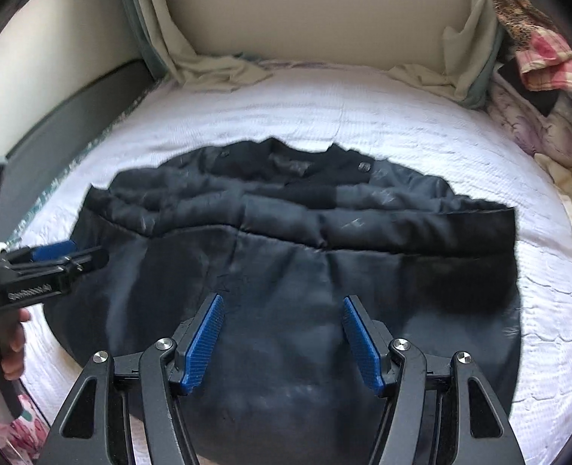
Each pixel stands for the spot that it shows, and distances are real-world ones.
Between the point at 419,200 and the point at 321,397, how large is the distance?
0.184m

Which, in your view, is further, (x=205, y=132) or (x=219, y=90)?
(x=219, y=90)

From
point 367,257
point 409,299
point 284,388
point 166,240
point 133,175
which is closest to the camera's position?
point 284,388

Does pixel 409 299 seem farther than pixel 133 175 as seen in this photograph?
No

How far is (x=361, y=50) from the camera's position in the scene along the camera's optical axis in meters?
0.620

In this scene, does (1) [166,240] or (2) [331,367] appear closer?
(2) [331,367]

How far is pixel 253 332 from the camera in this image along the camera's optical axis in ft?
0.451

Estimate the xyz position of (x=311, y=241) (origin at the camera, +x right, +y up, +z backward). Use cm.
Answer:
(1.9, -0.7, -17.3)

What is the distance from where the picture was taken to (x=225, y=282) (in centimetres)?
16.1

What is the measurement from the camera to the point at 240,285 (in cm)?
15.9

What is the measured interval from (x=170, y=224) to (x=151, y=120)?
619mm

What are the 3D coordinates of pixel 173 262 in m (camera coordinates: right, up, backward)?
(-0.092, -0.024, -0.174)

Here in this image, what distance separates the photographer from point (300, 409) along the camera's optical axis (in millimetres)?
103

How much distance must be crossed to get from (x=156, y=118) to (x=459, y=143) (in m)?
0.805

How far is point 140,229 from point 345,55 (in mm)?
870

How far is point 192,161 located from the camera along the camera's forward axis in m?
0.321

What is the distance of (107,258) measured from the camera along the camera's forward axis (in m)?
0.164

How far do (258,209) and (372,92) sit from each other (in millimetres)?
543

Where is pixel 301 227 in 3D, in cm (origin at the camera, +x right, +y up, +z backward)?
(1.2, 0.3, -17.5)

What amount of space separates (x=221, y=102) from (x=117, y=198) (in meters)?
0.469

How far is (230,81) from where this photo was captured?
0.659m

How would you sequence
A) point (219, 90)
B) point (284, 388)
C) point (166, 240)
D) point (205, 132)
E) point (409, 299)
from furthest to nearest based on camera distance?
1. point (219, 90)
2. point (205, 132)
3. point (166, 240)
4. point (409, 299)
5. point (284, 388)

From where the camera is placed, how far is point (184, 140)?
0.455m
